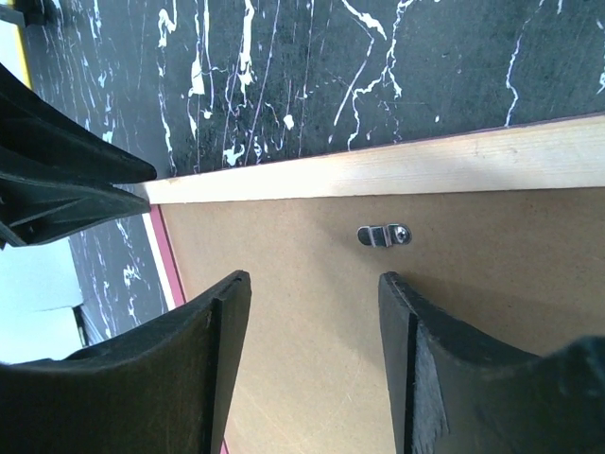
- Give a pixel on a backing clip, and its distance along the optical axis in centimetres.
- (385,235), 15 centimetres
